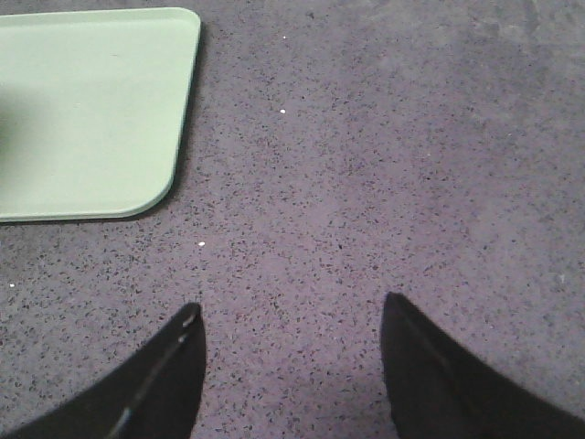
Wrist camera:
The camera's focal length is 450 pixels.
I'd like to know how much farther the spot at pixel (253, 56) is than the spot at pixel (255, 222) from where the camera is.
119mm
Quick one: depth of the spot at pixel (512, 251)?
293mm
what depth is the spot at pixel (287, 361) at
257mm
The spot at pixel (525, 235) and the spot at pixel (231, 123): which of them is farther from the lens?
the spot at pixel (231, 123)
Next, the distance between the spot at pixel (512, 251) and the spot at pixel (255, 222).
170mm
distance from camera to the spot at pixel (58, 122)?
384mm
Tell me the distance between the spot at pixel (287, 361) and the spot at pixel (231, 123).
206mm
